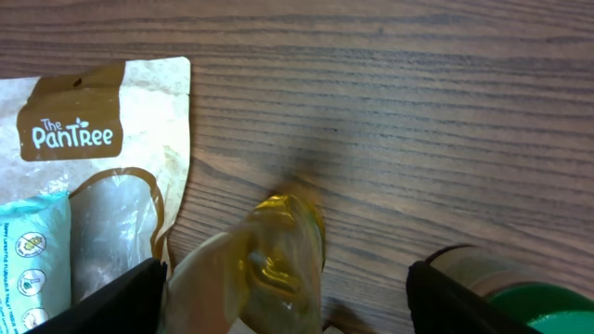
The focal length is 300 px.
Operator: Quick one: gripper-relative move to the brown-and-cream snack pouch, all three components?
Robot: Left by 128 mm, then up by 14 mm, then forward by 112 mm
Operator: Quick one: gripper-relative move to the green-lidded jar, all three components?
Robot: Right by 92 mm, then down by 22 mm, then forward by 9 mm
